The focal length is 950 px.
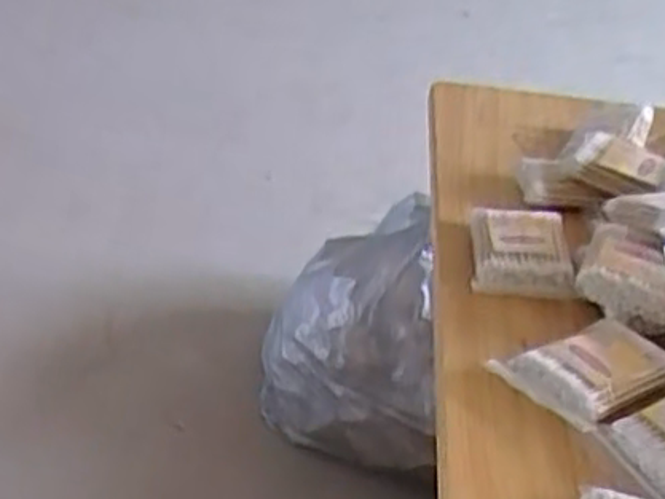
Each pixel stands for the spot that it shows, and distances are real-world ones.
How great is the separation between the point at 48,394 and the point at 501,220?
0.83 meters

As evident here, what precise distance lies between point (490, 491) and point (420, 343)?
0.66 meters

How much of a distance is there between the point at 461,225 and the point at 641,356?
172mm

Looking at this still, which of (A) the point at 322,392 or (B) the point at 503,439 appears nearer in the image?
(B) the point at 503,439

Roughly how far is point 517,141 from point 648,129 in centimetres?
10.1

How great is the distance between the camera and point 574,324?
1.900ft

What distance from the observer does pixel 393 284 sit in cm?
114.4

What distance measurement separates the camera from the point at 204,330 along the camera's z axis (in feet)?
4.57

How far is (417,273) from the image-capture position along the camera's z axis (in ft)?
3.72

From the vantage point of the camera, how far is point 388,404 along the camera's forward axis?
110.5 cm

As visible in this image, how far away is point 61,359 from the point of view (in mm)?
1312

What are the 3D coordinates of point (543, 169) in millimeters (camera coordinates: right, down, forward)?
(150, -56, 719)

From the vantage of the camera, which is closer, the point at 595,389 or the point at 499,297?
the point at 595,389

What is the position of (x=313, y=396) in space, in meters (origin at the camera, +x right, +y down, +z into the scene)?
(-0.024, 0.181, 1.165)

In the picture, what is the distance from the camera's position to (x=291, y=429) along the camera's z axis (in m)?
1.21

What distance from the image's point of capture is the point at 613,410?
1.637 feet

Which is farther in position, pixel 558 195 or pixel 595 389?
pixel 558 195

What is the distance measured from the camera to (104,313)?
57.90 inches

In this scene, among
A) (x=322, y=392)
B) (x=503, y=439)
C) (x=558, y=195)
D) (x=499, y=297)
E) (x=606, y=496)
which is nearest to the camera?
(x=606, y=496)

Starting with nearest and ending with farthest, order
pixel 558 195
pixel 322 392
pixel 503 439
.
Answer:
pixel 503 439, pixel 558 195, pixel 322 392

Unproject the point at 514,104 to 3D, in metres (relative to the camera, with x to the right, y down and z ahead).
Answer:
(0.159, -0.127, 0.887)

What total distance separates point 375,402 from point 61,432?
0.44 m

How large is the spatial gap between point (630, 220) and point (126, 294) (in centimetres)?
99.2
